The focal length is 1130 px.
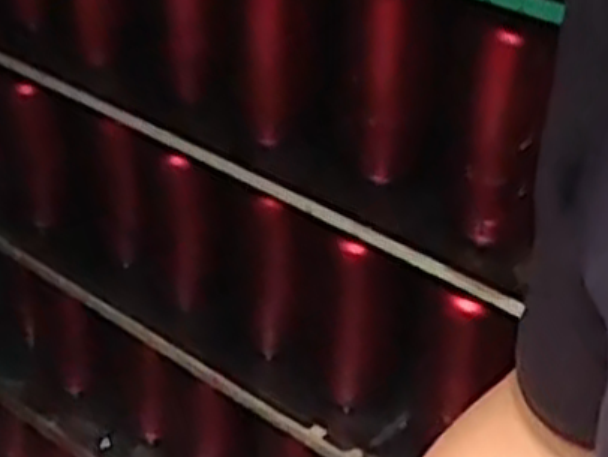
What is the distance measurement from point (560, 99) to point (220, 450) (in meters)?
0.892

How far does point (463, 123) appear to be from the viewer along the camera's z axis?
80.8 centimetres

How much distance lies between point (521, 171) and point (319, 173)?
0.160m

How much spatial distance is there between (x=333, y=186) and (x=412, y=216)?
62mm

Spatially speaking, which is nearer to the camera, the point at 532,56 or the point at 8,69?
the point at 532,56

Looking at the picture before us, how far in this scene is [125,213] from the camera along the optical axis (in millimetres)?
1042

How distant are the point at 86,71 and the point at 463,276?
40.3 cm

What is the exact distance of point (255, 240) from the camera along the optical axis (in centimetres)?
112.8

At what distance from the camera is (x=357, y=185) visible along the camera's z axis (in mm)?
813

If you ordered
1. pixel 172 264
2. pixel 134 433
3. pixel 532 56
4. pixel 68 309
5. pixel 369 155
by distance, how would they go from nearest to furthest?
pixel 532 56 < pixel 369 155 < pixel 172 264 < pixel 134 433 < pixel 68 309

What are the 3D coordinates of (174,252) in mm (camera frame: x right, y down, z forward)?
(-121, 22, 1063)

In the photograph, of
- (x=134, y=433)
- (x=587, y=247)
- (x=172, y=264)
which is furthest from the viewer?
(x=134, y=433)

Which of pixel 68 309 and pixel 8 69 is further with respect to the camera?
pixel 68 309

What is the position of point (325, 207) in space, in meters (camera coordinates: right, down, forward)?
(0.016, -0.015, 0.805)

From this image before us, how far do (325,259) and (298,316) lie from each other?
0.228 ft

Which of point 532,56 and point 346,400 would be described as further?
point 346,400

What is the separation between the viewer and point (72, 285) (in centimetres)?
106.1

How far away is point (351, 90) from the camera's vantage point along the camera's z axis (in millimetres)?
804

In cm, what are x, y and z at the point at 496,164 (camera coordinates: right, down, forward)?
(12.5, -4.2, 72.5)

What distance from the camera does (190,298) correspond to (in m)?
1.119

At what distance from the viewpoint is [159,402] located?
119.6 cm

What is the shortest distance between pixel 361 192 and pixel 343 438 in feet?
0.687

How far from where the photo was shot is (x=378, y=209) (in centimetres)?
80.8
